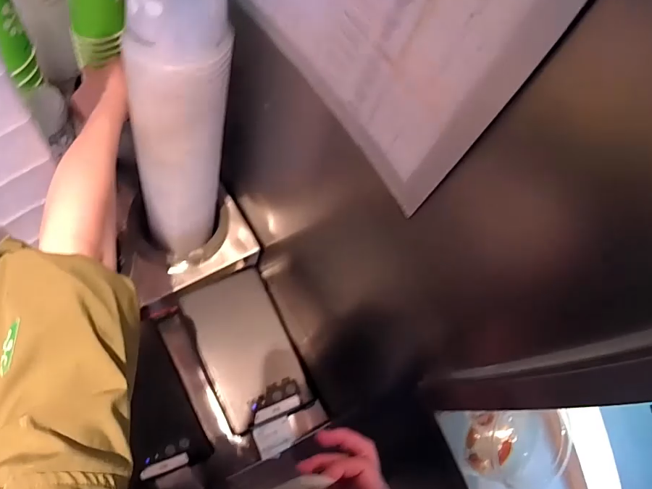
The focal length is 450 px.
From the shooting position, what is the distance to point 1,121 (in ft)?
0.78

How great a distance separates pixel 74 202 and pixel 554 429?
41.5 centimetres

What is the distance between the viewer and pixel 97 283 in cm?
21.9

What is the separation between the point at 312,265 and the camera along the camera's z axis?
1.925ft

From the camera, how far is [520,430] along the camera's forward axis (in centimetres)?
32.4

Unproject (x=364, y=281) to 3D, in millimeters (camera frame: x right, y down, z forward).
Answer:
(49, 45, 565)

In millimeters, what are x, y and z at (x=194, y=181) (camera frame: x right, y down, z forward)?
(-145, -72, 484)

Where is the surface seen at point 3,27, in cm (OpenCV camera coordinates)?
(-34.8, -26.6, 37.1)

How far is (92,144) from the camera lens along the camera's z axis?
31.9 centimetres

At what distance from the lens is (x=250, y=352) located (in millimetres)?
510

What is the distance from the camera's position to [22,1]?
17.26 inches

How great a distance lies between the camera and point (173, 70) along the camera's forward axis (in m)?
0.30

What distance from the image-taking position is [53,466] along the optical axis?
134 mm
